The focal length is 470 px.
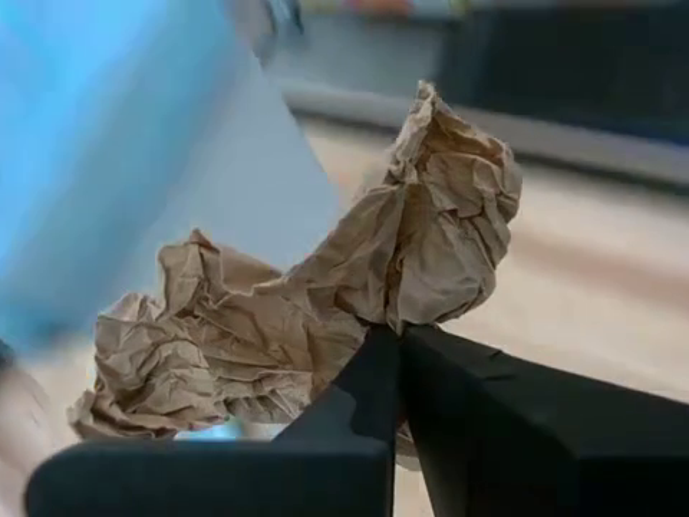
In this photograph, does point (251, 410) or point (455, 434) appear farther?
point (251, 410)

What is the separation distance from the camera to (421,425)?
0.088m

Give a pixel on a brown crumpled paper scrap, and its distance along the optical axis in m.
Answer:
(320,287), 0.119 m

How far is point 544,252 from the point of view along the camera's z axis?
0.383 meters

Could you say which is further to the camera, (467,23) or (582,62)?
(467,23)

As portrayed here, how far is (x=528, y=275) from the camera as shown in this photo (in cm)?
38.0

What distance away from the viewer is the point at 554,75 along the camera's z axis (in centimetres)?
57.9

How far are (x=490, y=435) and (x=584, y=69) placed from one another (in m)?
0.634

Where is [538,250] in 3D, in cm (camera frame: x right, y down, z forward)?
(16.2, -0.7, 38.5)

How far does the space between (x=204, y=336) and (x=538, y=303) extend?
30.5cm

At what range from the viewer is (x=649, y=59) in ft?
1.766

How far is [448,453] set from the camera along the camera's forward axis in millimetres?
73

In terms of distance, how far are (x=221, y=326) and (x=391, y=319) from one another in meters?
0.049

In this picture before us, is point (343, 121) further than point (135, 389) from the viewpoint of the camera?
Yes

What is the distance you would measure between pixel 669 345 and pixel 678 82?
348 mm

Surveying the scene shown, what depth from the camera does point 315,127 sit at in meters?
0.540

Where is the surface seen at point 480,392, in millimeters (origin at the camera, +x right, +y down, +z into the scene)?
(20, 20, 68)

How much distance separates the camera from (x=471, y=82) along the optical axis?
623 mm
